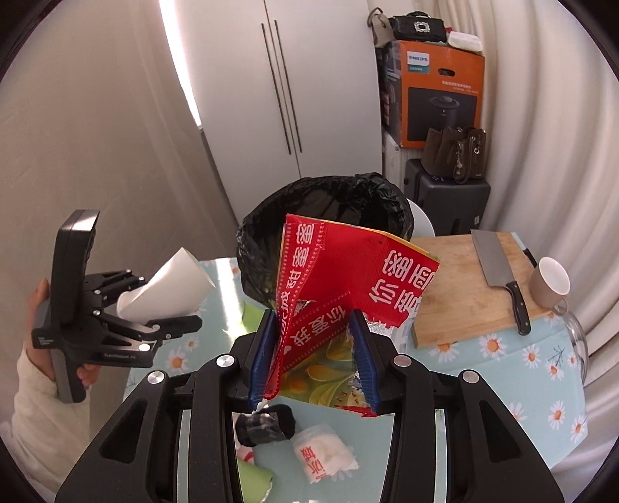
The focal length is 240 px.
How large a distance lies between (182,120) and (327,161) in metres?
0.85

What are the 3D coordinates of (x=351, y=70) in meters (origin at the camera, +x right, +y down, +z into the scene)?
(0.217, -0.945, 0.914)

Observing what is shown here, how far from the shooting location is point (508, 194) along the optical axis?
0.74m

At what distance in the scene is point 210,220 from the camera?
1.25 meters

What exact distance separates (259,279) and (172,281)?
0.12 m

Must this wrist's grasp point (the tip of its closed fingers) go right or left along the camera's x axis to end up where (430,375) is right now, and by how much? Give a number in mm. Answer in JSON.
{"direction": "right", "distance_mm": 39}

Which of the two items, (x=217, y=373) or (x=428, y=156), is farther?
(x=428, y=156)

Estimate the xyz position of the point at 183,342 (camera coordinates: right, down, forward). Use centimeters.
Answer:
(-26.1, 17.7, 42.6)

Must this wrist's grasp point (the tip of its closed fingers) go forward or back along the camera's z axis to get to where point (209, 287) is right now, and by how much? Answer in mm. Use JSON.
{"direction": "forward", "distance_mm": 85}

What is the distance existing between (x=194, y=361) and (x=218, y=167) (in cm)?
124.2

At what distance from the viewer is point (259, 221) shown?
38.4 centimetres

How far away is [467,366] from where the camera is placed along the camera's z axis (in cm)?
30.6

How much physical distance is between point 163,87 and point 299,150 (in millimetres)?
832

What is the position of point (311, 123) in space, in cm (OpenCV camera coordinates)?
(1.7, -72.3, 114.5)

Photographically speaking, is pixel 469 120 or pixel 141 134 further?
pixel 469 120

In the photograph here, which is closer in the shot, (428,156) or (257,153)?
(428,156)

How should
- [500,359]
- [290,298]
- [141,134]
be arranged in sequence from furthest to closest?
[141,134] → [500,359] → [290,298]

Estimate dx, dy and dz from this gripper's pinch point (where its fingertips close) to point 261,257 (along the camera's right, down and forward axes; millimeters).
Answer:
(-61, -36, 168)

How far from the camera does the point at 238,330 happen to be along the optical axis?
1.424ft

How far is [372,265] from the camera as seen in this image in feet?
0.35

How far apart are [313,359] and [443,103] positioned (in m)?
1.15

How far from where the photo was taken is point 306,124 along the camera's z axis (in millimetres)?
1148

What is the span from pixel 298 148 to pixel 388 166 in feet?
1.74

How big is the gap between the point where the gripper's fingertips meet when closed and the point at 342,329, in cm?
1.9

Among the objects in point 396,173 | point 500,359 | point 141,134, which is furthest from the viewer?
point 396,173

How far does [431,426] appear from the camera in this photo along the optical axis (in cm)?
4.5

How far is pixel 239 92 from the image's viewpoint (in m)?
0.99
